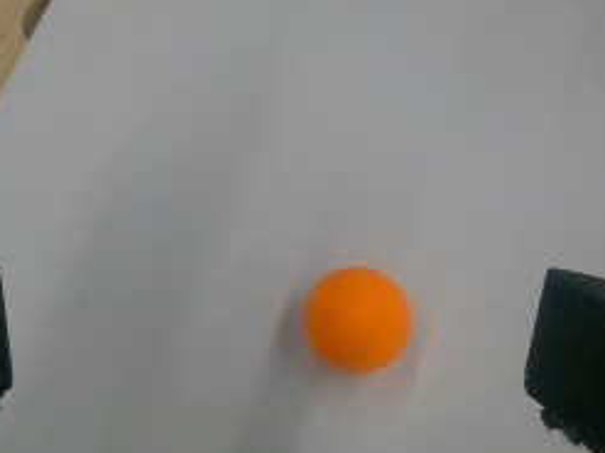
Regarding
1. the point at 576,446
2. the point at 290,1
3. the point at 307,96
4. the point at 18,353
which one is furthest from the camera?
the point at 290,1

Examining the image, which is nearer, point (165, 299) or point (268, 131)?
point (165, 299)

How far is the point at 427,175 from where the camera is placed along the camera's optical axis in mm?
257

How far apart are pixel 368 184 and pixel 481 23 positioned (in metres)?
0.104

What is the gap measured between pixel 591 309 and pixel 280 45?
0.243 metres

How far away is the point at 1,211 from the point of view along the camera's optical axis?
0.271m

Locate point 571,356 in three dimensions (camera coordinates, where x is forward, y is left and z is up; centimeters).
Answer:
(8.6, -4.0, -2.0)

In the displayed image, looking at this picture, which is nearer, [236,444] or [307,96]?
[236,444]

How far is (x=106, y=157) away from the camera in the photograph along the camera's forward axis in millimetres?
278

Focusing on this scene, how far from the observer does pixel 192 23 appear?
1.003 feet

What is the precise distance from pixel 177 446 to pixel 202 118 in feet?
0.538

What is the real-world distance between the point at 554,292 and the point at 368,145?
0.184 metres

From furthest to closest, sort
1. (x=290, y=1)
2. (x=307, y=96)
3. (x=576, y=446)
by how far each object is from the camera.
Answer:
(x=290, y=1)
(x=307, y=96)
(x=576, y=446)

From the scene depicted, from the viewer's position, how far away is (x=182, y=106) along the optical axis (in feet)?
0.935

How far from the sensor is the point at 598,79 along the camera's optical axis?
0.267 m

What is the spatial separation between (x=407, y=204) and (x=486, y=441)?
103 millimetres

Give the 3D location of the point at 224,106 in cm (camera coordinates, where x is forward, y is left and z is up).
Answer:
(28.2, 4.2, 6.4)

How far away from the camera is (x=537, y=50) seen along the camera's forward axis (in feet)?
0.906

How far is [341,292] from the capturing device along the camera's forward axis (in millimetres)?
200

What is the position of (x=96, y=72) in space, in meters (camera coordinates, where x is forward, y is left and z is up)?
(0.300, 0.120, 0.090)

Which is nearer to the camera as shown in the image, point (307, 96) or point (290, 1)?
point (307, 96)

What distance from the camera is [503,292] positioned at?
0.769 feet

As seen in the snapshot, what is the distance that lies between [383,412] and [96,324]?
0.136m
